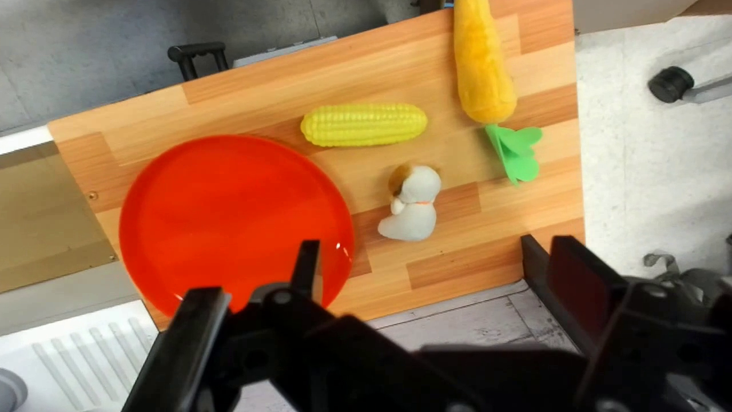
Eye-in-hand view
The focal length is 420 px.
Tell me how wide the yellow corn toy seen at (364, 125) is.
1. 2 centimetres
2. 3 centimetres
2
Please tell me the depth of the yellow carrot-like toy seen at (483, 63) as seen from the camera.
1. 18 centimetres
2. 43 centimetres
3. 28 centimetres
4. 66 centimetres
3
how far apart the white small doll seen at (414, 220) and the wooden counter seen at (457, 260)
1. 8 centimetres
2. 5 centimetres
1
